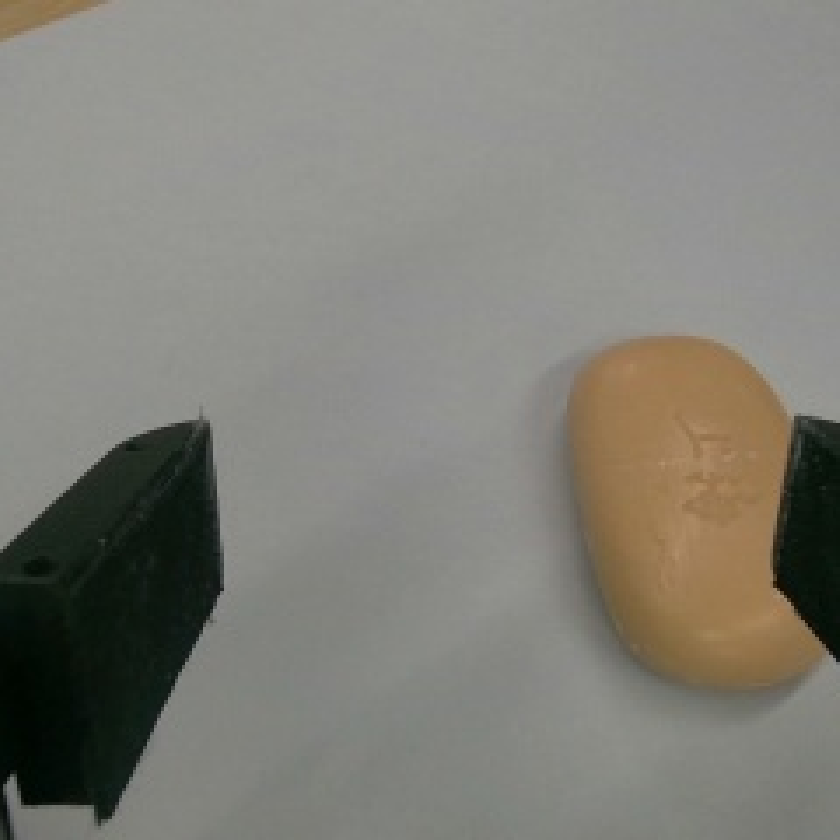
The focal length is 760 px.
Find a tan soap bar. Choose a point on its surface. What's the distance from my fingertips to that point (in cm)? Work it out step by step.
Where the fingertips would meet: at (485, 471), depth ≈ 11.4 cm
Tan soap bar: at (680, 425), depth ≈ 18.2 cm
Ahead = object depth − fingertip depth = 18.2 − 11.4 = 6.8 cm
Right of the fingertips ≈ 5.3 cm
Down from the fingertips ≈ -0.6 cm
Straight-line distance = √(ahead² + right² + down²) = √(6.8² + 5.3² + (-0.6)²) = 8.6 cm
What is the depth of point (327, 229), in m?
0.25
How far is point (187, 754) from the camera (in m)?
0.17
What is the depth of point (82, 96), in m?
0.29
